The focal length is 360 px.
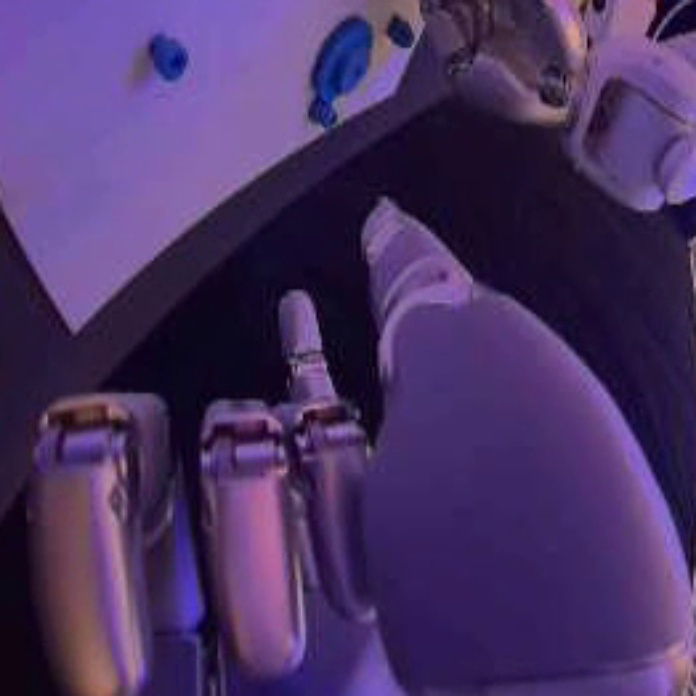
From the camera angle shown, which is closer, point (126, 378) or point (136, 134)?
point (136, 134)

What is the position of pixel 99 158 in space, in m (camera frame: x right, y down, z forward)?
(-0.117, -0.070, 0.138)

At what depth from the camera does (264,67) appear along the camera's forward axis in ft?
0.65

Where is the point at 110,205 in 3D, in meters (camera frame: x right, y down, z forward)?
(-0.128, -0.060, 0.166)

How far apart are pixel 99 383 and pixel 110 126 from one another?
0.658ft

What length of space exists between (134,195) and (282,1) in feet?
0.39

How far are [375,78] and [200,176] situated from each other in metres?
0.21

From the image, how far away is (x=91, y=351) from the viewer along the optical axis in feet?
0.79

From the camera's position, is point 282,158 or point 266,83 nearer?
point 266,83

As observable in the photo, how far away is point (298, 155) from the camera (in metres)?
0.34

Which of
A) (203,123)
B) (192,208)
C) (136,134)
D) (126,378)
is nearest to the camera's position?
(136,134)

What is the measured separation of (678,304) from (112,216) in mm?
2298

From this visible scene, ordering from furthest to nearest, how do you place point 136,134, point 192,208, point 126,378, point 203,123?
point 126,378 > point 192,208 > point 203,123 > point 136,134

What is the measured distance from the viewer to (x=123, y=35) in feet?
0.35

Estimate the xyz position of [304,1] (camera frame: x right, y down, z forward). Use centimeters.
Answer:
(-3.2, -16.7, 18.1)

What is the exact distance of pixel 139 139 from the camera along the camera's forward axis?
154 millimetres

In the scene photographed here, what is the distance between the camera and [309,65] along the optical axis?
235 millimetres

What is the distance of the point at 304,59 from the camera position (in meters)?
0.23

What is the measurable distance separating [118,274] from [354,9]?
222mm

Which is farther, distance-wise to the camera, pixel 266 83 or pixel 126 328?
pixel 126 328

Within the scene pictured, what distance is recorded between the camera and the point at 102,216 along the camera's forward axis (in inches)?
6.51

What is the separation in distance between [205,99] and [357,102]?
21.2 cm

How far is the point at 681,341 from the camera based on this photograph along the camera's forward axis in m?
1.30
